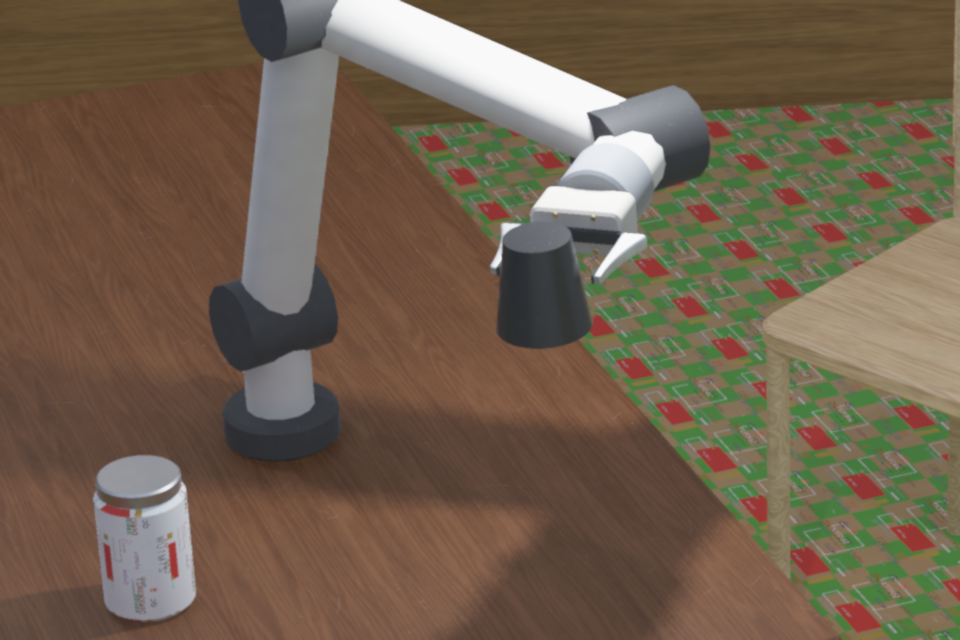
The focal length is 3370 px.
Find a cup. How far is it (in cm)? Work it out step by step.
Position in the image: (541, 288)
Edges: (544, 222), (544, 348)
Apparent size = 348 - 222 = 126 px
Real size ≈ 10.4 cm
Distance = focal length · real size / apparent size = 3370 · 10.4 / 126 = 278.2 cm
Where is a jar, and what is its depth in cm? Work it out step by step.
Position in the image: (144, 538)
Edges: (135, 456), (153, 621)
Apparent size = √((153 - 135)² + (621 - 456)²) = 166 px
Real size ≈ 14.7 cm
Distance = focal length · real size / apparent size = 3370 · 14.7 / 166 = 298.4 cm
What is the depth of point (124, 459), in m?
3.00
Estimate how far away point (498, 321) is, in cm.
278.1
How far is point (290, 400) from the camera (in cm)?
324.7
